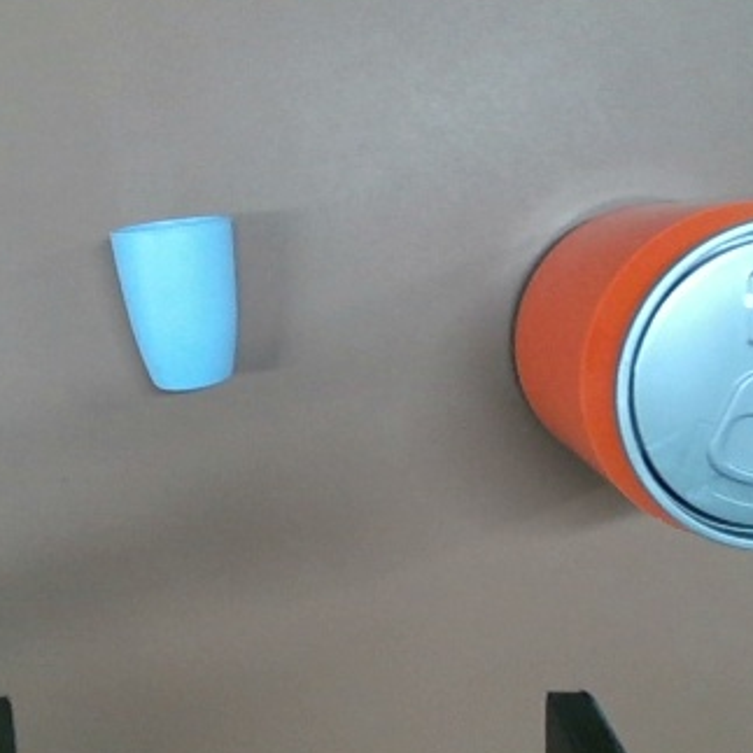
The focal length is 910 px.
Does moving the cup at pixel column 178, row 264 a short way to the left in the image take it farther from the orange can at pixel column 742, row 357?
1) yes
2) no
1)
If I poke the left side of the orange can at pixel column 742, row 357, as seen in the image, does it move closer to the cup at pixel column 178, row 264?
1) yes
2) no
2)
